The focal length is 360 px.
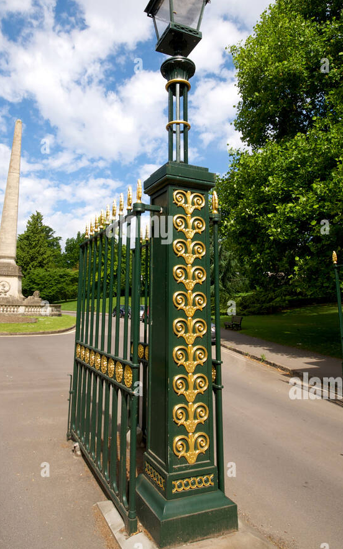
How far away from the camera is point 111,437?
343 cm

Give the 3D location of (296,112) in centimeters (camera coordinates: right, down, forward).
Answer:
(458, -602, 1353)

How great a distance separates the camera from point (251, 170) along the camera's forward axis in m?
12.3

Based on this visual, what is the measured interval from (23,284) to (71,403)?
41.6 m

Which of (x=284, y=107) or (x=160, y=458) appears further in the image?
(x=284, y=107)

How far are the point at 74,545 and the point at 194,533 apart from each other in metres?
0.96

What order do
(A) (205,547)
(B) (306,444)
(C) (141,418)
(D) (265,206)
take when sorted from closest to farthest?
1. (A) (205,547)
2. (C) (141,418)
3. (B) (306,444)
4. (D) (265,206)

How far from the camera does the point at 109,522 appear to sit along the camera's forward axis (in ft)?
10.3

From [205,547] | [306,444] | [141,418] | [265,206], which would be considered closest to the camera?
[205,547]

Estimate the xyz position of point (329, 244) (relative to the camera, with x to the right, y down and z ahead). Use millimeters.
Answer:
(4796, -945, 11527)

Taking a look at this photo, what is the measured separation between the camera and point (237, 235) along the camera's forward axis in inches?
557

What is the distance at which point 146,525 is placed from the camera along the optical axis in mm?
2995

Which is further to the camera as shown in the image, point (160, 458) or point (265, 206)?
point (265, 206)

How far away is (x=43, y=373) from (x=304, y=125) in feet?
40.0

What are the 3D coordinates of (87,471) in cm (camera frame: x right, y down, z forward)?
(-99, 228, 423)

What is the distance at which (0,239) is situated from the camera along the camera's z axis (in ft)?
86.0

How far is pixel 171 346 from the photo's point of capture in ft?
9.82

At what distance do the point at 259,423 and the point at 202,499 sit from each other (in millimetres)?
3622

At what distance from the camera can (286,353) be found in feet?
42.1

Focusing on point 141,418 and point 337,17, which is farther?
point 337,17

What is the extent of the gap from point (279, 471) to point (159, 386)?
7.97 ft

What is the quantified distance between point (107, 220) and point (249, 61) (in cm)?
1227

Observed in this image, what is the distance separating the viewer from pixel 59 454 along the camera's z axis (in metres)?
4.63
